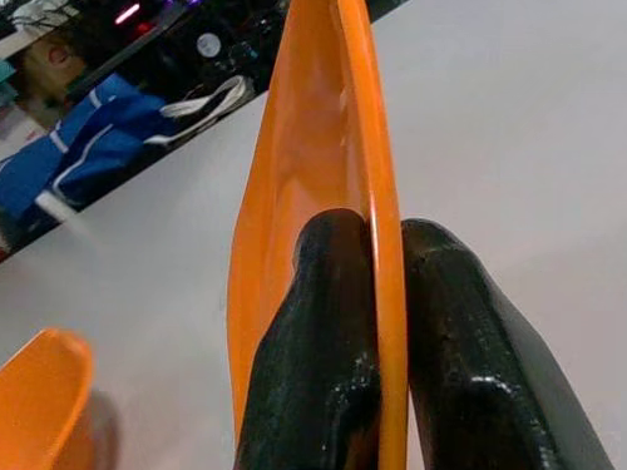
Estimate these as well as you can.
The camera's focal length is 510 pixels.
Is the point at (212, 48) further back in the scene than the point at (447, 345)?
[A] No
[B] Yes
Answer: B
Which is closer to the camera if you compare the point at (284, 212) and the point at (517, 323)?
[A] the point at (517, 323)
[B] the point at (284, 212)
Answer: A
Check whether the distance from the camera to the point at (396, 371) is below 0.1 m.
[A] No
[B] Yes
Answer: B
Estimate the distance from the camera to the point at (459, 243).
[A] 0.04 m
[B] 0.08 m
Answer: B
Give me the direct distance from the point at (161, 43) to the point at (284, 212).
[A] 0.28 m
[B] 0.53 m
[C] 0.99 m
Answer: C
